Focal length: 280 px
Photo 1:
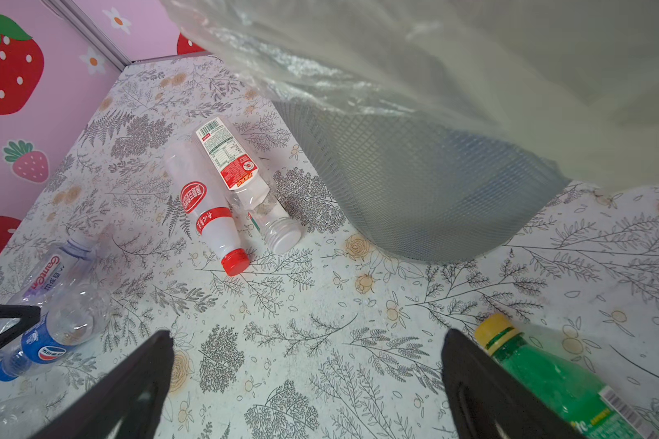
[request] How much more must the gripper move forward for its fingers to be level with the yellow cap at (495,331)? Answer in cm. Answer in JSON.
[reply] {"value_cm": 8.5}
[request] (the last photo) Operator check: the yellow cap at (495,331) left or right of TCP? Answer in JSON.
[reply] {"value": "right"}
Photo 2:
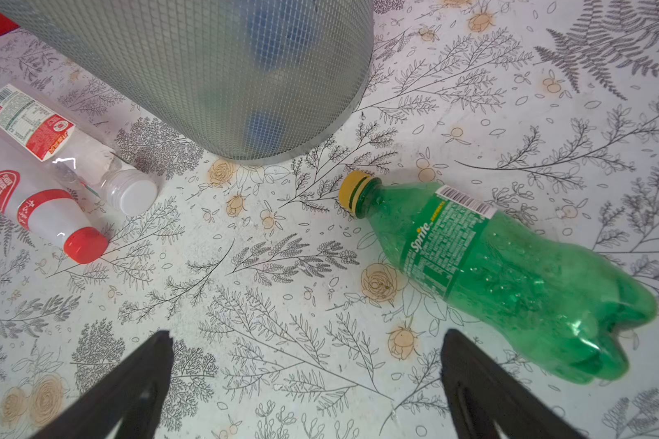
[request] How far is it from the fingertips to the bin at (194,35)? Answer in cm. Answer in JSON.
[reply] {"value_cm": 13.8}
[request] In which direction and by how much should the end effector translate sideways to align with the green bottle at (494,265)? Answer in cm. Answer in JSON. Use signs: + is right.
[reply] {"right_cm": 9.6}
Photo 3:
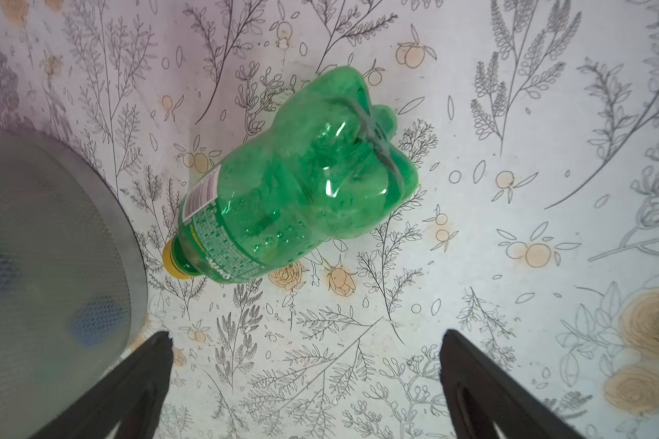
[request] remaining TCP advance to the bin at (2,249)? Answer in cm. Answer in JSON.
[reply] {"value_cm": 6.0}
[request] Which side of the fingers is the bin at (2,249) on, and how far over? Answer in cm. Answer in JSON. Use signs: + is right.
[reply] {"right_cm": -16.4}
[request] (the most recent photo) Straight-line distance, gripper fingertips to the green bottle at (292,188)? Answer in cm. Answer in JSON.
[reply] {"value_cm": 5.1}
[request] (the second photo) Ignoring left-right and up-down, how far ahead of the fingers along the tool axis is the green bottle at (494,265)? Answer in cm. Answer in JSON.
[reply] {"value_cm": 4.6}
